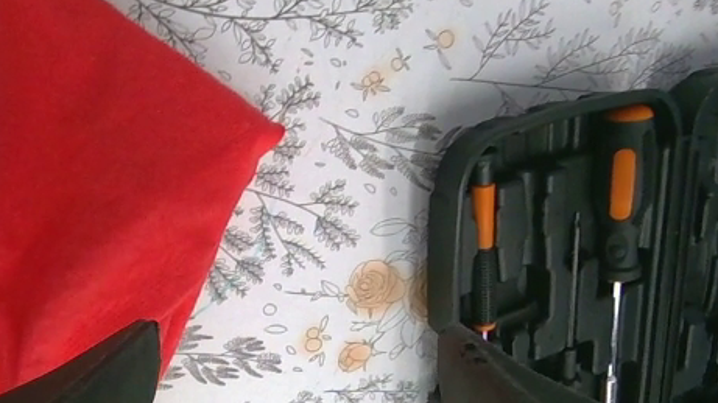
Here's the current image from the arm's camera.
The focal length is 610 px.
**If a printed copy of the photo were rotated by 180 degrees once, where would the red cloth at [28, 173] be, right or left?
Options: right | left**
right

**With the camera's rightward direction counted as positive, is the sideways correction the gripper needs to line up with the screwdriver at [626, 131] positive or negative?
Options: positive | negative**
positive

